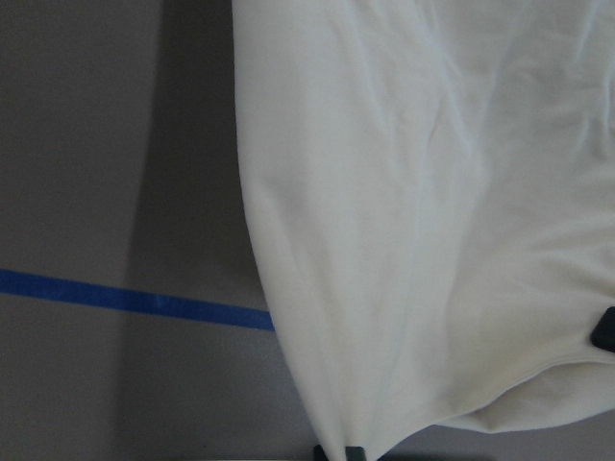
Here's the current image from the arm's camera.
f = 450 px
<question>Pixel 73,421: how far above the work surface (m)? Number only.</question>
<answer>0.000</answer>
